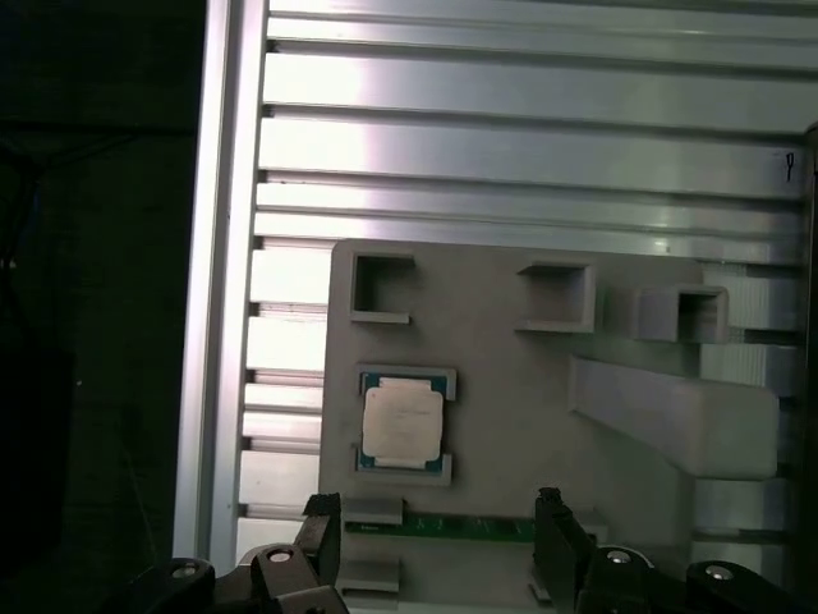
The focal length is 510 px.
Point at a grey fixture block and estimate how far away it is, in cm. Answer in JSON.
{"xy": [713, 429], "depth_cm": 15.4}
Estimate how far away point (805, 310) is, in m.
0.290
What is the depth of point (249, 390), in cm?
30.2
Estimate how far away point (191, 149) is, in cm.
114.4
